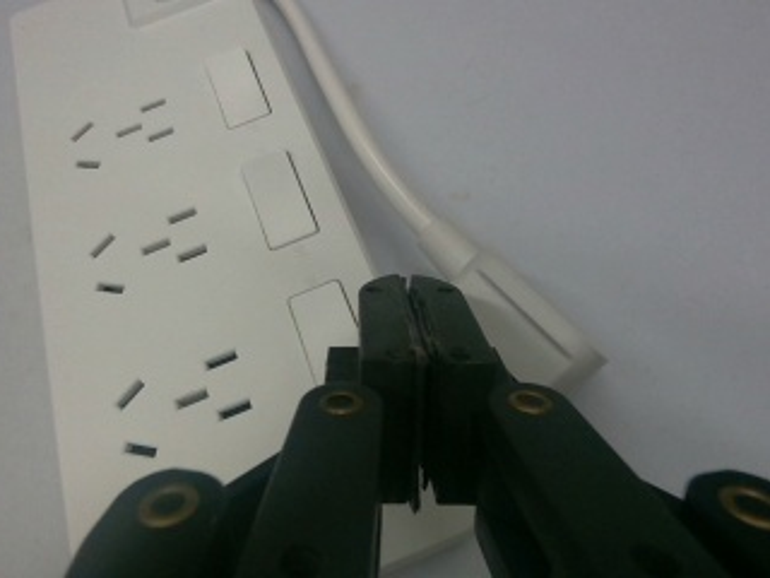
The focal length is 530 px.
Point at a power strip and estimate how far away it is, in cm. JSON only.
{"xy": [203, 263], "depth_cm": 13.6}
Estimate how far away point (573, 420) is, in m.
0.066
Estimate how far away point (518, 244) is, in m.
0.154
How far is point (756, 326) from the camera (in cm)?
13.6
